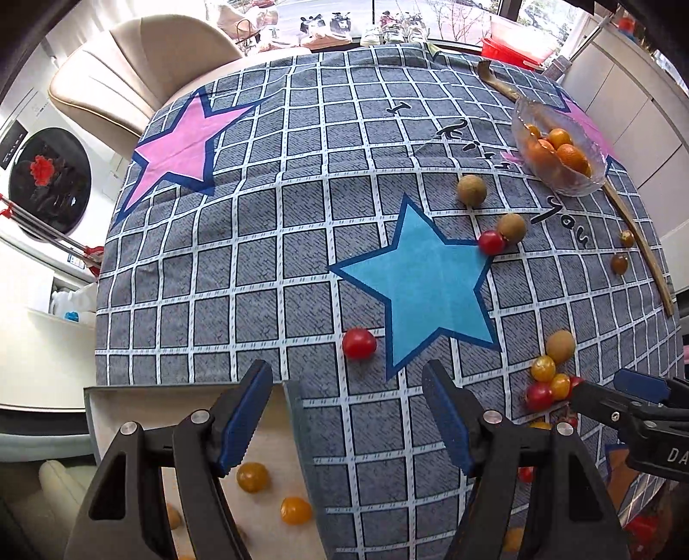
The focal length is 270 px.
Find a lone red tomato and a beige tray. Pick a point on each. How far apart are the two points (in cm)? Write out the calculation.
Lone red tomato: pixel (358, 342), depth ~ 16.1 cm
Beige tray: pixel (129, 394), depth ~ 16.7 cm
Offset in the image plane ~ 21.3 cm
Depth offset = 16.7 - 16.1 = 0.6 cm
Straight-line distance = sqrt(offset in the image plane**2 + depth offset**2) = sqrt(21.3**2 + 0.6**2) = 21.3 cm
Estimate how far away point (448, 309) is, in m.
0.178
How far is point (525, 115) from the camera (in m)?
0.195
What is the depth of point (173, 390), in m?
0.167
